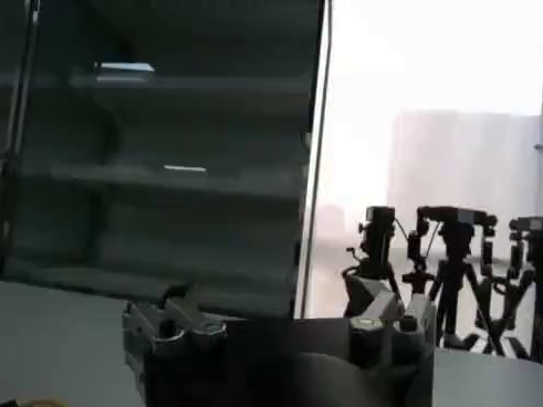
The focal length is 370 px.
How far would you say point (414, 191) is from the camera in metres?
1.618

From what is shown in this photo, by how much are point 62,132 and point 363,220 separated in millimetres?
1229

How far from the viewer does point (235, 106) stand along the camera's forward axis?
1.405m

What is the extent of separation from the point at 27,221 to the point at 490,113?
6.194 feet

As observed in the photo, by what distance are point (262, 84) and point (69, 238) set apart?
0.966 metres

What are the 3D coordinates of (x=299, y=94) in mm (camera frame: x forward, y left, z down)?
(1228, -91, -361)

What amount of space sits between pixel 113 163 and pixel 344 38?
47.24 inches

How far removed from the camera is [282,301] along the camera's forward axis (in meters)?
1.150

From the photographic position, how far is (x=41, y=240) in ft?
4.278

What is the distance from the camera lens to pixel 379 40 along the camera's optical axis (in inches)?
66.33

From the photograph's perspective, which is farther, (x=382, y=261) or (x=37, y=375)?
(x=382, y=261)

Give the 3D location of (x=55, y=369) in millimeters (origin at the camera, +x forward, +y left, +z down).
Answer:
(395, 238, 184)

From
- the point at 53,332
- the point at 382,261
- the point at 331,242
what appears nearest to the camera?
the point at 53,332

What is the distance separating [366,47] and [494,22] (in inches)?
22.16

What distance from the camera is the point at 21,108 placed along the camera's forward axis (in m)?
1.184

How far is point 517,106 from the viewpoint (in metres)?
1.593

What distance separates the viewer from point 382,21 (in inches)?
66.50

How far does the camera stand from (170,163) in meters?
1.609

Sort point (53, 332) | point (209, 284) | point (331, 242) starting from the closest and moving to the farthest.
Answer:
point (53, 332), point (209, 284), point (331, 242)

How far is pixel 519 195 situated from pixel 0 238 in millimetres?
1985

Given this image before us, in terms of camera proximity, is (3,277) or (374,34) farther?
(374,34)

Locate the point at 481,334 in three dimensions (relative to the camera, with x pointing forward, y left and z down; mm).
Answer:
(1248, -721, 450)
